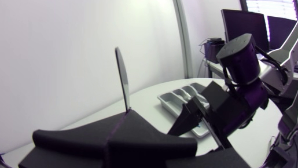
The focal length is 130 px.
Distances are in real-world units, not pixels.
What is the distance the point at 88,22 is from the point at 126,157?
806 mm

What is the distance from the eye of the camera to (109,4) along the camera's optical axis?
719 mm

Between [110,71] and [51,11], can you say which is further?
[110,71]

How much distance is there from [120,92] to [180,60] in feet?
2.551

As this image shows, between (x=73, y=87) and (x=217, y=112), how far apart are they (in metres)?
0.726

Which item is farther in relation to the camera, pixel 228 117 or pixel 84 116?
pixel 84 116

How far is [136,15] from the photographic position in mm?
888

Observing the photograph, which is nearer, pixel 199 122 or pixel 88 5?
pixel 199 122

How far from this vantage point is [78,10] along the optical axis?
1.936 ft

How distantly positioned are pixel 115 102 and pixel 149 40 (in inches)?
21.91

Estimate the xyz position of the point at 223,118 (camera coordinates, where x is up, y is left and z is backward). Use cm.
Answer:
(-4.4, -9.6, -14.5)

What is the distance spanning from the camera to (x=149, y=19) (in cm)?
98.2

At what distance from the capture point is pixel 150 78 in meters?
1.076

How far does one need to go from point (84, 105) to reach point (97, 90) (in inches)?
5.01

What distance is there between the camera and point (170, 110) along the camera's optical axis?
2.017 ft

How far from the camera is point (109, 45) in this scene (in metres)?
0.781

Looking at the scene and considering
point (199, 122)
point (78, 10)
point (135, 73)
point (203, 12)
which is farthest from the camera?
point (203, 12)

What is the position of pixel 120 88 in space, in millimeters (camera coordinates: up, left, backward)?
(-30, 198, -884)

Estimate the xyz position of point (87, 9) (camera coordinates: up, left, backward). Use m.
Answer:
(0.446, 0.359, -0.627)

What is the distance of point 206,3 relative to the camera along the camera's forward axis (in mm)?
1702

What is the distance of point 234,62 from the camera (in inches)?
6.20

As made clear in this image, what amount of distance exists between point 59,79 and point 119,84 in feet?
1.310

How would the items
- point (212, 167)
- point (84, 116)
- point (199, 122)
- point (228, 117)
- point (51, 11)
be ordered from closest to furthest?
point (212, 167)
point (228, 117)
point (199, 122)
point (51, 11)
point (84, 116)
